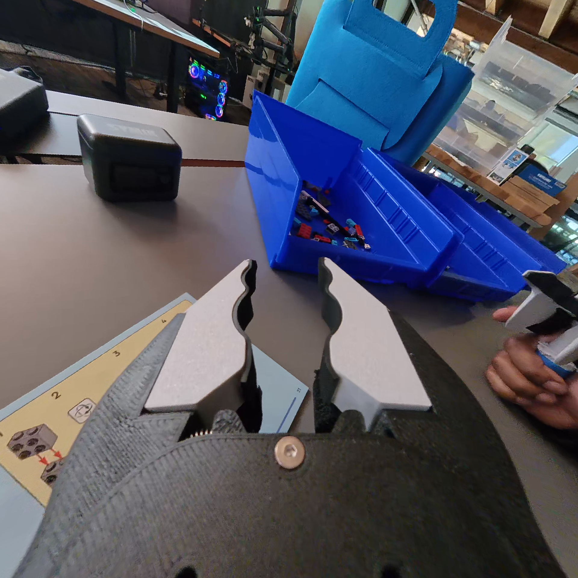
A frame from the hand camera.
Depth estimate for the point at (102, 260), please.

It's 19.0 cm away.

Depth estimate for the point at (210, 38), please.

It's 280.1 cm away.

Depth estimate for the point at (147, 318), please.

It's 17.4 cm away.

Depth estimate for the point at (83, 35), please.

It's 232.0 cm away.

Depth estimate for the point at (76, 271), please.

It's 17.6 cm away.

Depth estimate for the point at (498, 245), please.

It's 43.6 cm away.

